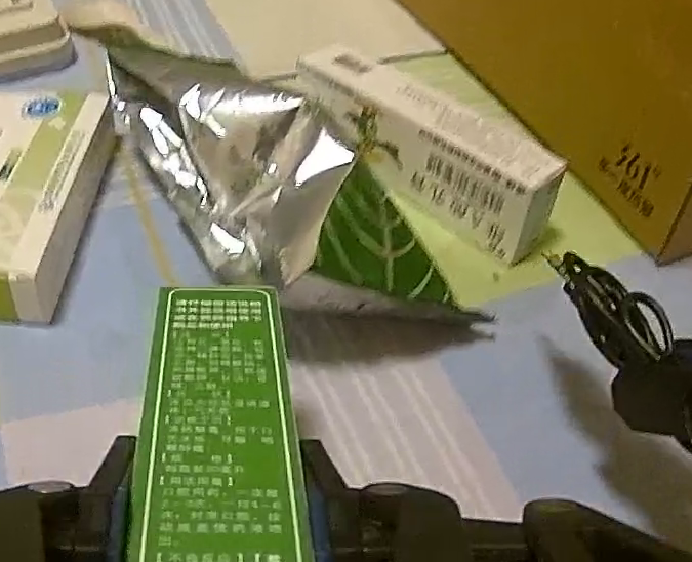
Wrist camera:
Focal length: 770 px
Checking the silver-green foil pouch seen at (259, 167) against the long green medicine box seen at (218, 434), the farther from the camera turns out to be the silver-green foil pouch.
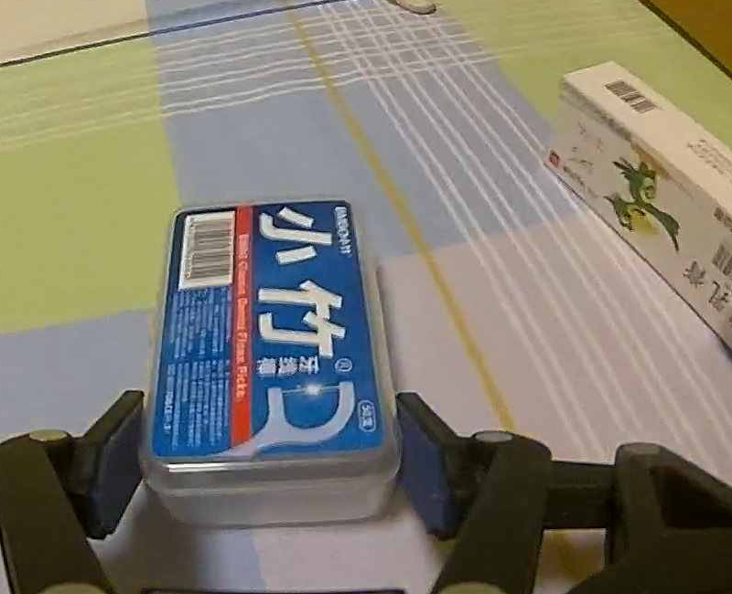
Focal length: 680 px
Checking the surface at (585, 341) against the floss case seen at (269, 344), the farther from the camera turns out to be the surface at (585, 341).
